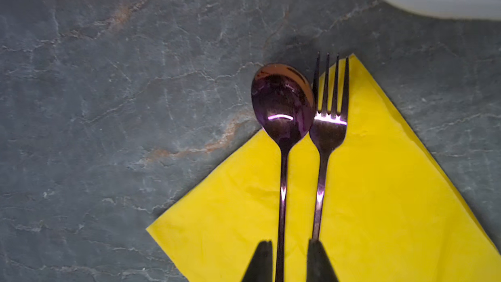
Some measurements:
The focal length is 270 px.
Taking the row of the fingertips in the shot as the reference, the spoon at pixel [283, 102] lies above it.
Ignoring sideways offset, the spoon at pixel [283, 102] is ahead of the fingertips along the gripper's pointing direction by 79 millimeters.
